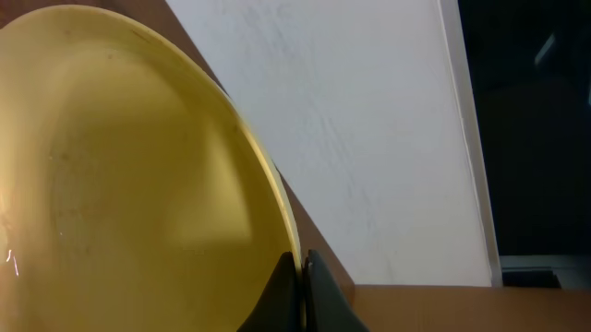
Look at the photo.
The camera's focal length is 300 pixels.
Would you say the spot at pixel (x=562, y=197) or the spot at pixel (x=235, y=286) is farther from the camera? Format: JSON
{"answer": "spot at pixel (x=562, y=197)"}

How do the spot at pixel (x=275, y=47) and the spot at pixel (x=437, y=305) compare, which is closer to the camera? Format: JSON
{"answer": "spot at pixel (x=275, y=47)"}

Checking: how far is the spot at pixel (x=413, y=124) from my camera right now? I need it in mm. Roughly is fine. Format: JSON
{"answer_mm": 478}

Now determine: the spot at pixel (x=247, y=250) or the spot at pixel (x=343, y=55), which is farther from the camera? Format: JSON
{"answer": "spot at pixel (x=343, y=55)"}

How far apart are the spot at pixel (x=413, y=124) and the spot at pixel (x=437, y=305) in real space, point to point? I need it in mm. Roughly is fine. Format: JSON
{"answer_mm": 487}

